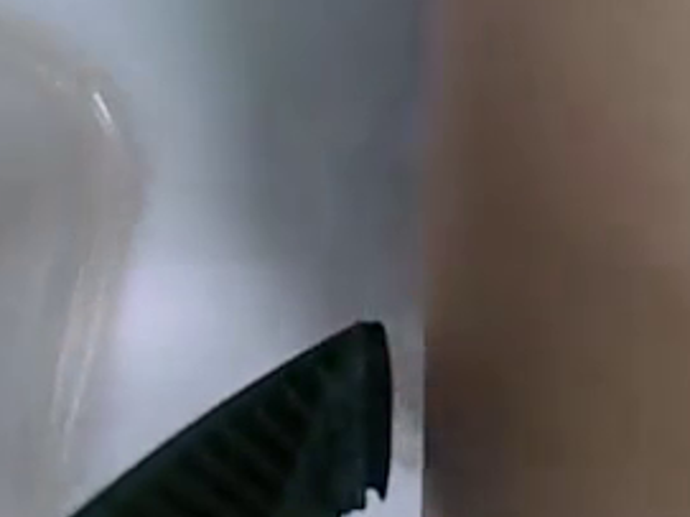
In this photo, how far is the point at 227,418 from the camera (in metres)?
0.11

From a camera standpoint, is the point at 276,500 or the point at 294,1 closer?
the point at 276,500

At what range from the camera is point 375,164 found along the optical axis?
141 mm

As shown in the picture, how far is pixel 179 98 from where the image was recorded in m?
0.14

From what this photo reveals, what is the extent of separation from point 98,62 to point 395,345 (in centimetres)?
5.1

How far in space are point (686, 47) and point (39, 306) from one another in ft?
0.33

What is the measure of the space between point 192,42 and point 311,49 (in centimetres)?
1.4

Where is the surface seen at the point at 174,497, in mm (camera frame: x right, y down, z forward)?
(-15, 21, 103)

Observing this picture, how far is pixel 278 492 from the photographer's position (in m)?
0.10

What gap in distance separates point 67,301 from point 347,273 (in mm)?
36

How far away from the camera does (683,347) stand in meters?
0.08

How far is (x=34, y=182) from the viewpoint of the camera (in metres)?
0.15

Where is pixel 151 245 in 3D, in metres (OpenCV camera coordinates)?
(-0.024, -0.002, 0.146)

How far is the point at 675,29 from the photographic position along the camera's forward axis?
0.244 ft

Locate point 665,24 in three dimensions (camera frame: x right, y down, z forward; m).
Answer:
(0.021, -0.015, 0.075)

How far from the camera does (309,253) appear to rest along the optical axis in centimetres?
14.4

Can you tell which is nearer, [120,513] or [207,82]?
[120,513]

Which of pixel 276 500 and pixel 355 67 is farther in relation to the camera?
pixel 355 67

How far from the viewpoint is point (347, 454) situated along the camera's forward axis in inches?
4.72
